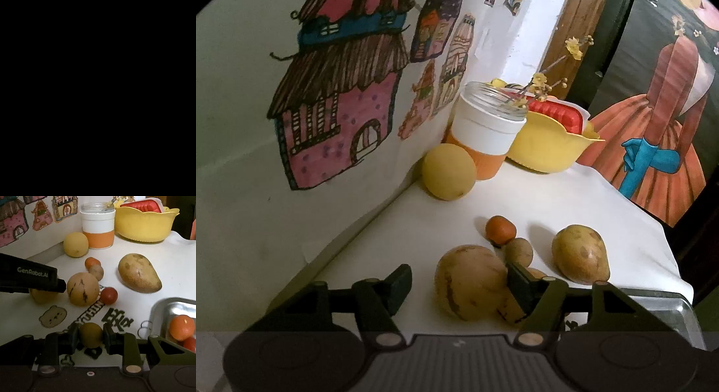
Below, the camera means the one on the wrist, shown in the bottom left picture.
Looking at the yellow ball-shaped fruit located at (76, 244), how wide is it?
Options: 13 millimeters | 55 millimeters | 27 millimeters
55 millimeters
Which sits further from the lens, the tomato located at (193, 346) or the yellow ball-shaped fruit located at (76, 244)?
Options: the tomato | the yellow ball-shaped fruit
the yellow ball-shaped fruit
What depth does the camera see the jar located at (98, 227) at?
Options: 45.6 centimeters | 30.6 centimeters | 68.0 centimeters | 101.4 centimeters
30.6 centimeters
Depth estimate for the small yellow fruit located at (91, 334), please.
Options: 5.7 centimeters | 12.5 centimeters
12.5 centimeters
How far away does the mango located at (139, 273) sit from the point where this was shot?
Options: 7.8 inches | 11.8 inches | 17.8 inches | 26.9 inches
7.8 inches
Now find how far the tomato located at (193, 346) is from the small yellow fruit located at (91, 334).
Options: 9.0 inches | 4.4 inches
4.4 inches
